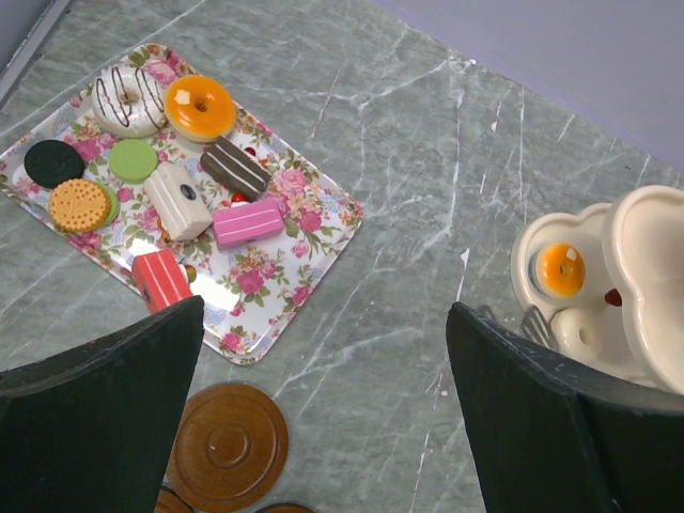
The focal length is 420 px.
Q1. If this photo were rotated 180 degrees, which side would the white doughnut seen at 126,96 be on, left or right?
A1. right

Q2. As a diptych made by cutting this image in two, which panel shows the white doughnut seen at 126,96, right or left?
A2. left

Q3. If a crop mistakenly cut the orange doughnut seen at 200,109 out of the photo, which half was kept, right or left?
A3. right

